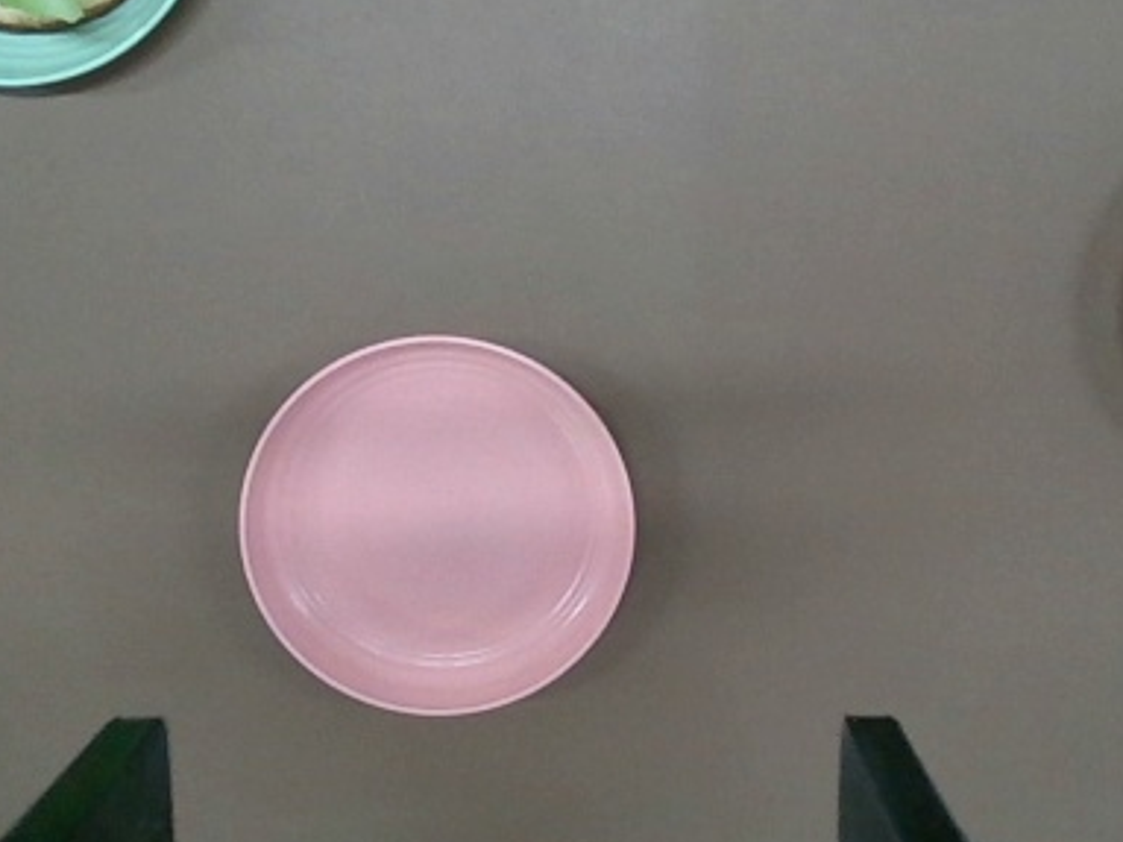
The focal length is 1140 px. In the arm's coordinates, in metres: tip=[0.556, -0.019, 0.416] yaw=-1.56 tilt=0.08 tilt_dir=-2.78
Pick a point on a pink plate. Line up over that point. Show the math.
Pink plate: at (438, 520)
Where the gripper would land: (537, 299)
Gap right in the picture ~ -0.055 m
Gap up in the picture ~ -0.114 m
Picture right, in the arm's axes = (cos(yaw), sin(yaw)) = (cos(-1.56), sin(-1.56)) = (0.011, -1.000)
Picture up, in the arm's axes = (-sin(yaw), cos(yaw)) = (1.000, 0.011)
Move = gap right * picture right + gap up * picture up = -0.055 * (0.011, -1.000) + (-0.114) * (1.000, 0.011) = (-0.115, 0.054) m
Goal = tip + move = (0.556, -0.019) + (-0.115, 0.054) = (0.441, 0.035) m
Distance to move = sqrt((-0.115)**2 + 0.054**2) = 0.127 m
Lined up before moving (within 0.02 m)? 0.127 >= 0.02, so no
